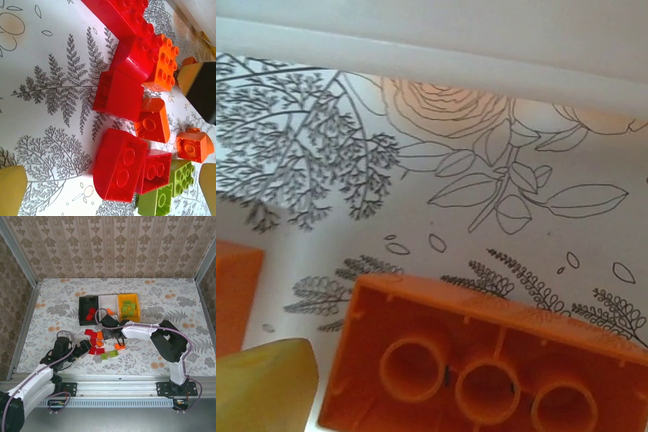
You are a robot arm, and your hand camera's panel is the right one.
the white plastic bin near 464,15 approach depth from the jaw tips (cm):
1
